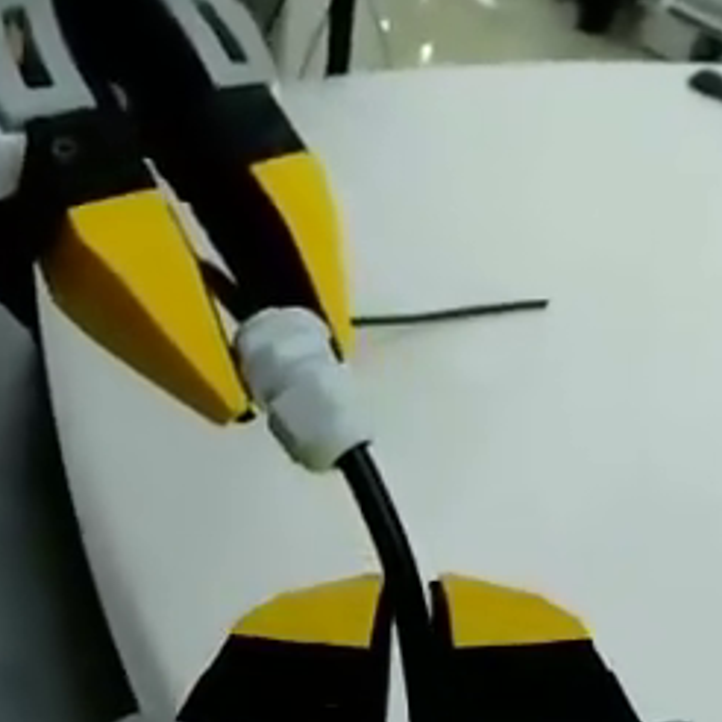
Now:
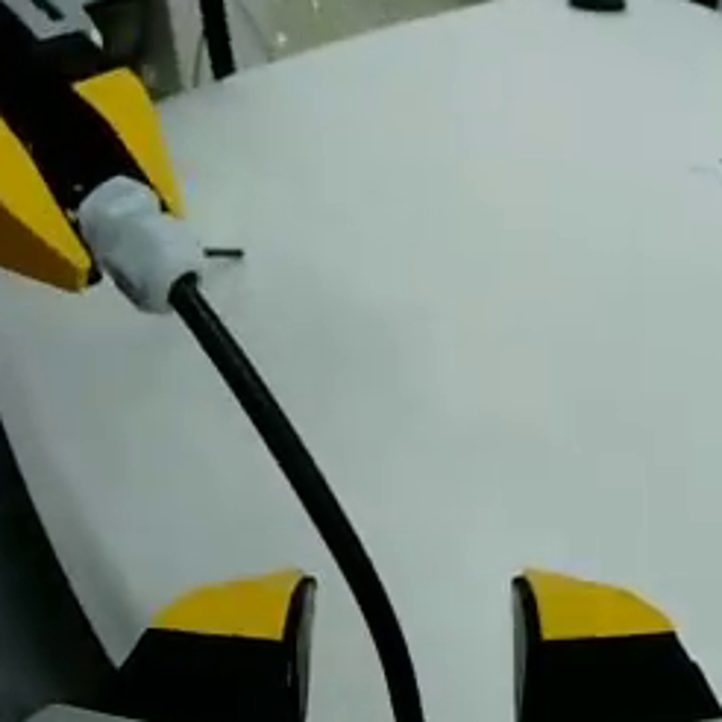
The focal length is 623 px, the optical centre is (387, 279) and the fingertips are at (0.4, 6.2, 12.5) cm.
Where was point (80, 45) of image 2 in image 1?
[262, 103]
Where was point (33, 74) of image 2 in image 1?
[204, 139]
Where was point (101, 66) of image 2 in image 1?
[285, 142]
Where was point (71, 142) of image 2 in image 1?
[235, 230]
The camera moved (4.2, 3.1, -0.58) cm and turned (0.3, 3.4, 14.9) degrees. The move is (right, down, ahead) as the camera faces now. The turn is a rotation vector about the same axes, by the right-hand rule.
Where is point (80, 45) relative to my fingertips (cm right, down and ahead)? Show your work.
In image 1: (262, 103)
Lens distortion: too large to triangulate
Estimated depth ≈ 15.1 cm
Right of the camera ≈ -8.6 cm
Down from the camera ≈ -6.6 cm
From the fingertips = (right, down, depth) − fingertips = (-8.6, -6.6, 15.1) − (0.4, 6.2, 12.5) = (-9.0, -12.8, 2.6) cm
Would closing now pinch that exact spot? no
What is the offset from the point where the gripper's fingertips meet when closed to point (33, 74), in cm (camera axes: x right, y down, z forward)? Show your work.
In image 1: (204, 139)
Lens distortion: too large to triangulate
Estimated depth ≈ 14.2 cm
Right of the camera ≈ -9.5 cm
Down from the camera ≈ -5.5 cm
From the fingertips = (right, down, depth) − fingertips = (-9.5, -5.5, 14.2) − (0.4, 6.2, 12.5) = (-9.9, -11.7, 1.7) cm
Would closing now pinch that exact spot? no
